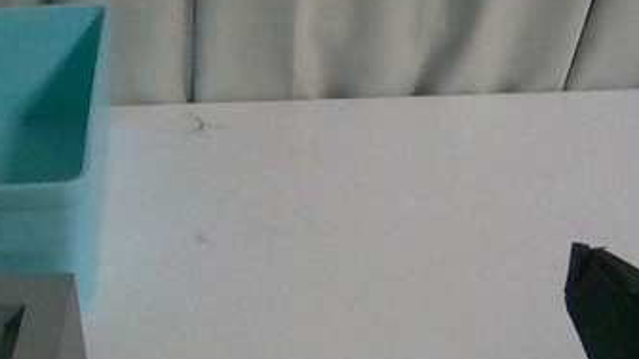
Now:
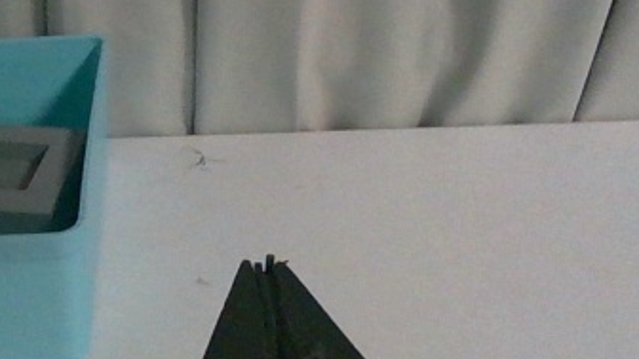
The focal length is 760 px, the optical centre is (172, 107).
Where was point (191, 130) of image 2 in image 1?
[190, 97]
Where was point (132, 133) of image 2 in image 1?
[132, 101]
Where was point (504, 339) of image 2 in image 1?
[489, 292]
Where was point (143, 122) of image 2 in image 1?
[143, 90]
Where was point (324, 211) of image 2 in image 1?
[318, 175]
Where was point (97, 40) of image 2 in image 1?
[100, 9]
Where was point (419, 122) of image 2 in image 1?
[413, 91]
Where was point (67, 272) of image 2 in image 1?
[73, 221]
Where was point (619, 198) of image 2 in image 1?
[604, 164]
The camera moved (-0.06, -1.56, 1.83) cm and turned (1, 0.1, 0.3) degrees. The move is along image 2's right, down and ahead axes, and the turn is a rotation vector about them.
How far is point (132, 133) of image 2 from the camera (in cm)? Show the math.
Match in image 1: (132, 101)
Lens distortion: small
Corrected for the turn = (132, 101) rotated by (-1, -0.1, -0.3) degrees = (131, 114)
Disparity in y = 114 - 133 = -19 px
Pixels from centre = 114 - 107 = 7 px
Depth = (focal length * move down - pixels from centre * move ahead) / disparity = (760 * (-1.56) - 7 * 1.83) / (-19) = (-1185.6 - 12.81) / (-19) = -1198.41 / (-19) = 63.1 cm
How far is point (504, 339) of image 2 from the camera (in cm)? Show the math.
Match in image 1: (489, 292)
Lens distortion: small
Corrected for the turn = (489, 292) rotated by (-1, -0.1, -0.3) degrees = (490, 304)
Disparity in y = 304 - 339 = -35 px
Pixels from centre = 304 - 107 = 197 px
Depth = (focal length * move down - pixels from centre * move ahead) / disparity = (760 * (-1.56) - 197 * 1.83) / (-35) = (-1185.6 - 360.51) / (-35) = -1546.11 / (-35) = 44.2 cm
